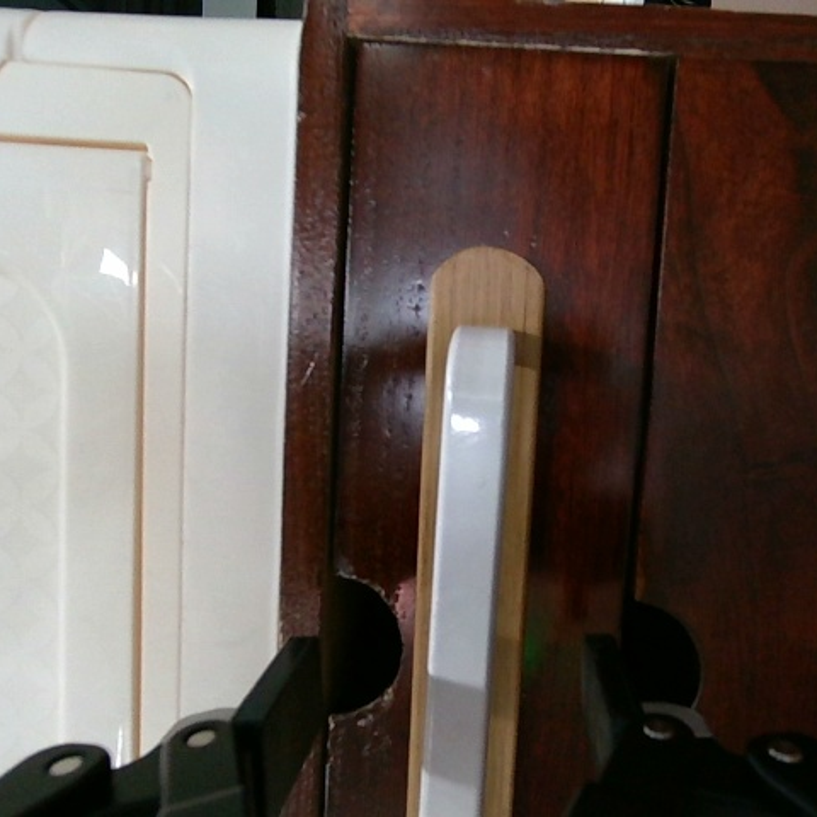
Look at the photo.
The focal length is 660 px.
Left or right: which lateral move takes the gripper away from the pale wood strip located at (487, 288)?

Left

To bring the pale wood strip located at (487, 288) over to the handle located at (470, 511), does the robot need to move it down or up in the image?

Down

